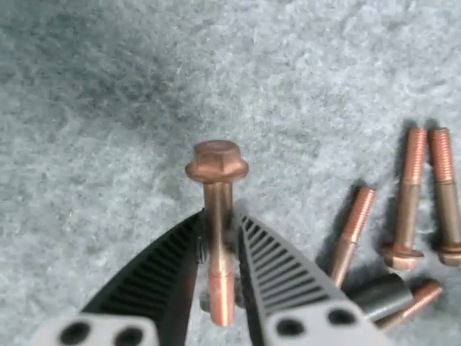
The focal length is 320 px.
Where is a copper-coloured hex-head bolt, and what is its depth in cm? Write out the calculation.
Position in the image: (400, 257)
Opposite edges: (402, 270), (406, 147)
Apparent size = sqrt((406 - 402)^2 + (270 - 147)^2) = 123 px
True size ≈ 6.1 cm
Depth = focal length * true size / apparent size = 320 * 6.1 / 123 = 15.9 cm
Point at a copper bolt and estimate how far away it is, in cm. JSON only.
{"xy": [365, 196], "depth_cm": 16.2}
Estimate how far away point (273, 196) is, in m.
0.166
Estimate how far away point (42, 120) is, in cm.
15.5
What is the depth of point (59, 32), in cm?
15.0
